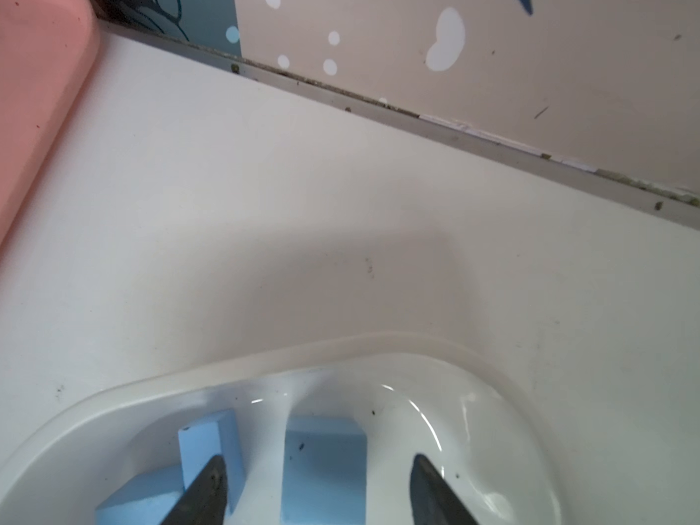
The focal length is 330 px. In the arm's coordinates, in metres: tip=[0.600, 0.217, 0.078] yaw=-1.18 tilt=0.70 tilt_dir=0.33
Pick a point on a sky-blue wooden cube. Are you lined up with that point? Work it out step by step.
Sky-blue wooden cube: at (322, 477)
Where the gripper would land if lowered vertically: (317, 451)
Offset right in the picture: about 0.002 m
Offset up in the picture: about -0.008 m
Picture right, in the arm's axes = (cos(yaw), sin(yaw)) = (cos(-1.18), sin(-1.18)) = (0.381, -0.925)
Picture up, in the arm's axes = (-sin(yaw), cos(yaw)) = (0.925, 0.381)
Move = offset right * picture right + offset up * picture up = 0.002 * (0.381, -0.925) + (-0.008) * (0.925, 0.381) = (-0.007, -0.005) m
New position = tip + move = (0.600, 0.217) + (-0.007, -0.005) = (0.593, 0.212) m
Distance to move = sqrt((-0.007)^2 + (-0.005)^2) = 0.009 m
Lined up (within 0.02 m)? 0.009 < 0.02, so yes
